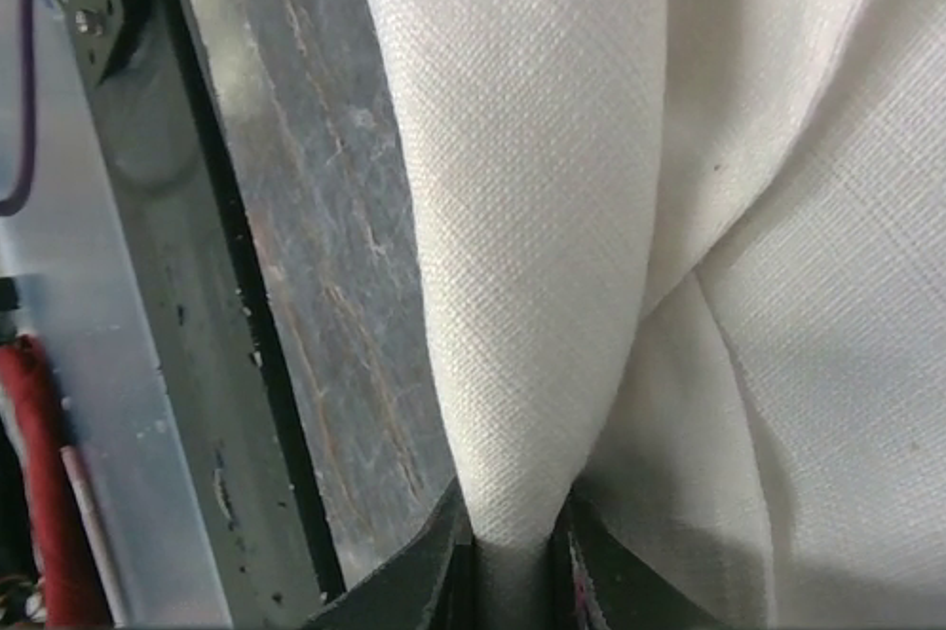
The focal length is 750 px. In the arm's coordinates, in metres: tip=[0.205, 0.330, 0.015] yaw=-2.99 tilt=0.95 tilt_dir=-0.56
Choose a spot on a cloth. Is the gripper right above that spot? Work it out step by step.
Cloth: pixel (779, 213)
Spot straight below the gripper: (551, 486)
Gap right in the image ≈ 0.048 m
Gap up in the image ≈ 0.058 m
Image right, in the arm's axes = (cos(yaw), sin(yaw)) = (cos(-2.99), sin(-2.99)) = (-0.989, -0.151)
Image up, in the arm's axes = (-sin(yaw), cos(yaw)) = (0.151, -0.989)
Move = gap right × image right + gap up × image up = 0.048 × (-0.989, -0.151) + 0.058 × (0.151, -0.989) = (-0.039, -0.065) m
Goal = tip + move = (0.205, 0.330) + (-0.039, -0.065) = (0.166, 0.265) m
Distance to move = √((-0.039)² + (-0.065)²) = 0.076 m
Lined up (within 0.02 m)? 0.076 ≥ 0.02, so no
